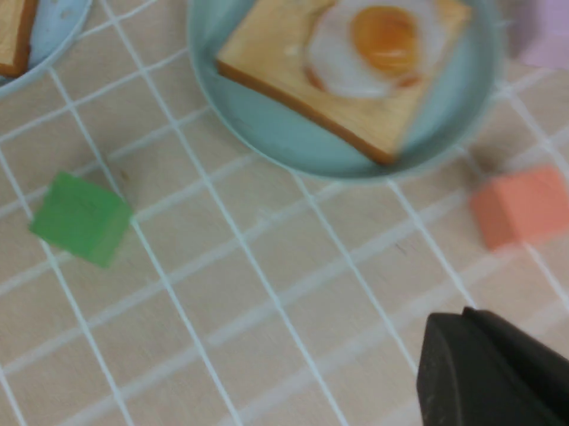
Distance from camera: which is greater, the surface at (403, 191) or the green cube at (81, 219)?

the surface at (403, 191)

what depth is the surface at (503, 120) at
Roughly is fine.

35 centimetres

Compute the norm of the vector from the surface at (235, 180) to the green cube at (81, 219). Roughly is fine.

9 centimetres

